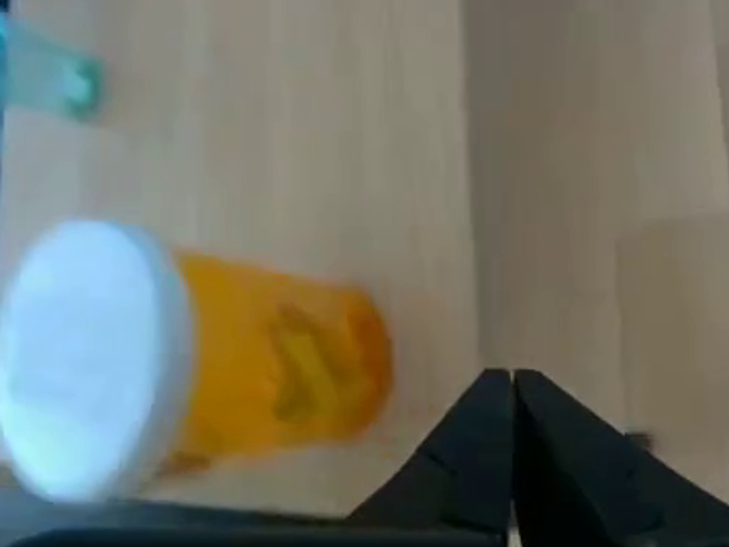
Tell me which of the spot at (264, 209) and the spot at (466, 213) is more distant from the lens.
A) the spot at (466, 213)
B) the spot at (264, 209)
B

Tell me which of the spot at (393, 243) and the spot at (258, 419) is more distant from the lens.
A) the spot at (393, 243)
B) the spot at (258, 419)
A

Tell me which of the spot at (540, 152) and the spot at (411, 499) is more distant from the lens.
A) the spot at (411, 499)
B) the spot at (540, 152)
B

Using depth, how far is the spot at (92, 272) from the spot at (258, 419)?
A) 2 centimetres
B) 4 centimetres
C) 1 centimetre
B

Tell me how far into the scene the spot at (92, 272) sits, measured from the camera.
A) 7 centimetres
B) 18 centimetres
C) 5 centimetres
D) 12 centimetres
D

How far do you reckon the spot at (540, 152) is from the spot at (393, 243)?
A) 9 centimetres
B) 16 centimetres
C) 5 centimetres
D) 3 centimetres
B

